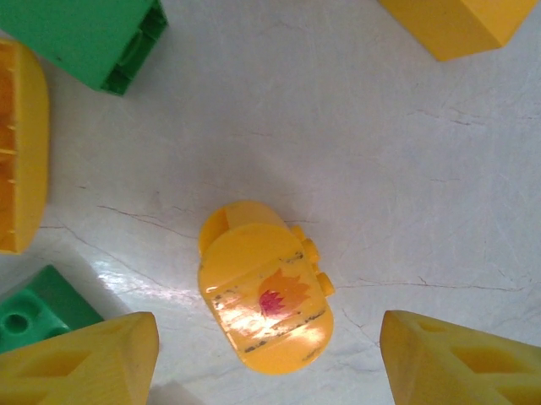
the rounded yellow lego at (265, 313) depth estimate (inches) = 4.6
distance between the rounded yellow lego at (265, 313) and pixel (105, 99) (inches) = 3.8
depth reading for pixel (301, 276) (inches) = 4.5
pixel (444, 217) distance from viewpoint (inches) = 6.3
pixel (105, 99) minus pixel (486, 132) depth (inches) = -1.3
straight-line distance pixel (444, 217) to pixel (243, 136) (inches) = 4.1
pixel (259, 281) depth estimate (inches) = 4.4
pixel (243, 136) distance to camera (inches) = 5.2
